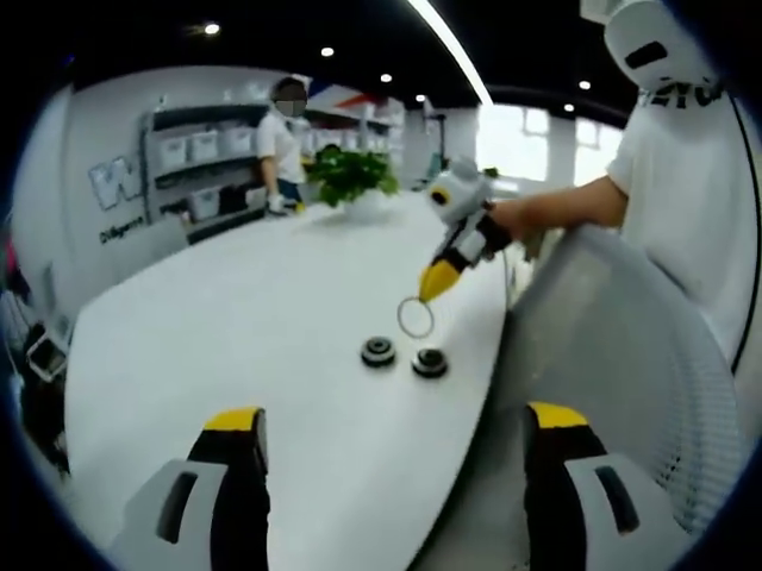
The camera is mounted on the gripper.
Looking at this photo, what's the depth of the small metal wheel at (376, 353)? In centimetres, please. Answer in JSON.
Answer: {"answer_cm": 29.1}
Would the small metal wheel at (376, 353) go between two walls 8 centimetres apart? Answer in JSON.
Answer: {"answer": true}
